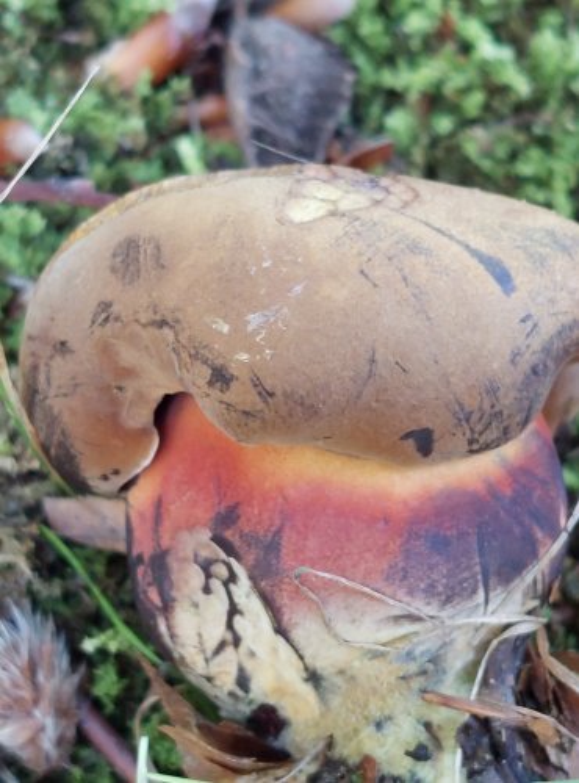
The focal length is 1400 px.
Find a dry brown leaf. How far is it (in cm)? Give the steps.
Position in the image: (89, 520)
Endpoints: (43, 506), (125, 533)
Apparent size = √((125 - 43)² + (533 - 506)²) = 86 px
Physical size ≈ 1.5 cm
Distance = focal length × physical size / apparent size = 1400 × 1.5 / 86 = 24.4 cm
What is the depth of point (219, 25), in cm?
28.1
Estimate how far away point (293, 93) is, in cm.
27.4
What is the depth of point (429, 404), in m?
0.184
